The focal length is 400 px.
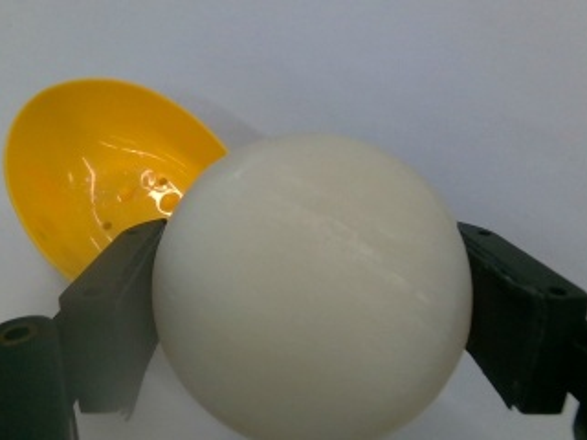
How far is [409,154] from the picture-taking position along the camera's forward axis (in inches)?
8.47

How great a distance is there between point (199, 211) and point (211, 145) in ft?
0.335

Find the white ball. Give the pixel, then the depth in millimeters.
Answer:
(312, 286), 67 millimeters

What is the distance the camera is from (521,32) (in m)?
0.245

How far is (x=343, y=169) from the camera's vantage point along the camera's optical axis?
0.074 m

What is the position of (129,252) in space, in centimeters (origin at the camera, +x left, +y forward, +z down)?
(3.3, 7.9, 0.7)

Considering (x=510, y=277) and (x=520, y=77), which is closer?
(x=510, y=277)

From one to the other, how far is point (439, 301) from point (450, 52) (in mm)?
215

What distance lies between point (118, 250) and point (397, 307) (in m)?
0.055

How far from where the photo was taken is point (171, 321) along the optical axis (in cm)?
7.0

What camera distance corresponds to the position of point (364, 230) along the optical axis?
0.229 ft

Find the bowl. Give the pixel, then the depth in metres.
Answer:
[101,169], 0.180 metres

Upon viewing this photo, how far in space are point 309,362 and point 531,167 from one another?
7.65 inches

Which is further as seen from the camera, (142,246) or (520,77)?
(520,77)

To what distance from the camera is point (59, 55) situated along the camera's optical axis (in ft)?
0.812

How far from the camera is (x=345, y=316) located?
0.066m

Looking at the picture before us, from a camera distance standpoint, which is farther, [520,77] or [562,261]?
[520,77]

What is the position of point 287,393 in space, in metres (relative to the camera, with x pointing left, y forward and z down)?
(0.001, 0.065, 0.028)

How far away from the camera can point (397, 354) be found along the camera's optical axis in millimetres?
67
